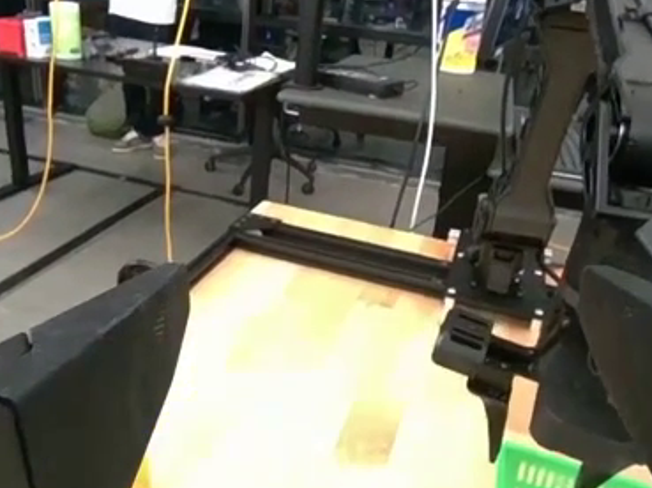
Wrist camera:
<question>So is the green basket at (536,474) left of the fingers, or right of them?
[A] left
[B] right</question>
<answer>B</answer>
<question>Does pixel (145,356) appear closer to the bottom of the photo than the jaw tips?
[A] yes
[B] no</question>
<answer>A</answer>
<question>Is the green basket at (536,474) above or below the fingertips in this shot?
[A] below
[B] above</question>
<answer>A</answer>
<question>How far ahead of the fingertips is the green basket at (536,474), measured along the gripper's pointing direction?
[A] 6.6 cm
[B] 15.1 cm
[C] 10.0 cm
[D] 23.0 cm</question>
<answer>D</answer>
